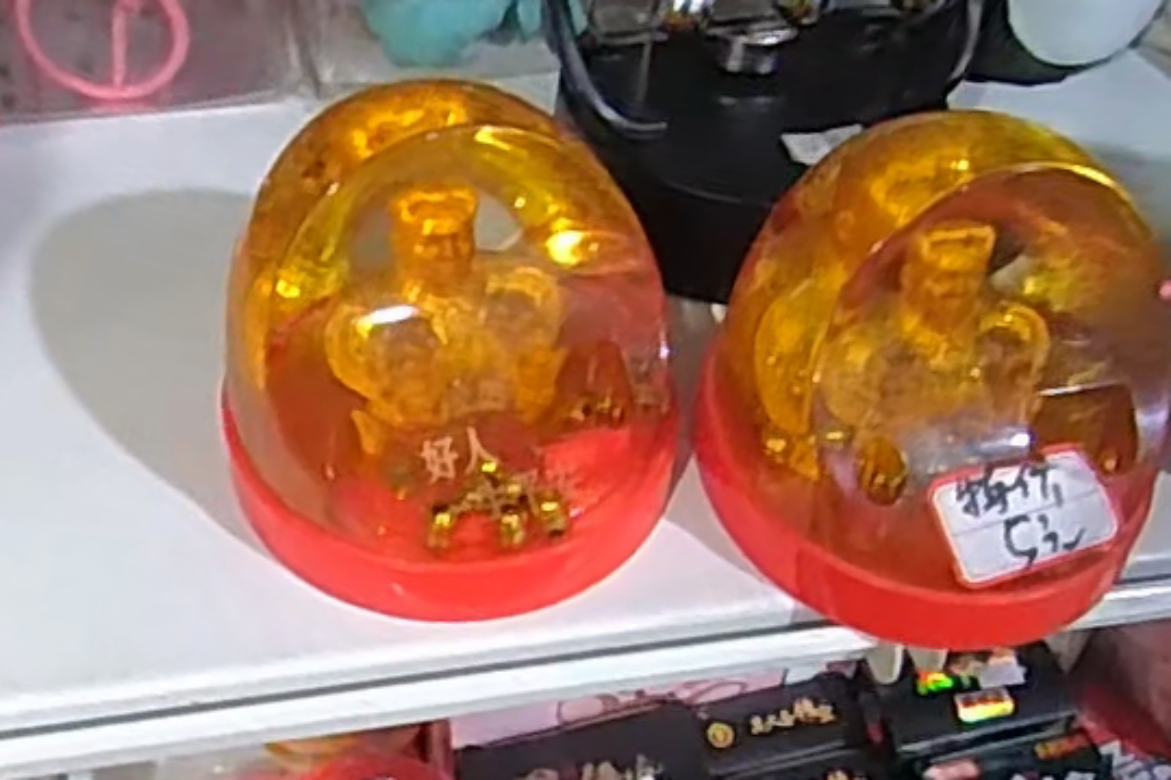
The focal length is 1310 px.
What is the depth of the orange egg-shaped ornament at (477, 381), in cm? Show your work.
Opposite edges: (451, 79), (451, 621)
True span: about 10.9 cm
Apparent span = 621 - 79 = 542 px
Depth = focal length * true span / apparent span = 1310 * 10.9 / 542 = 26.3 cm
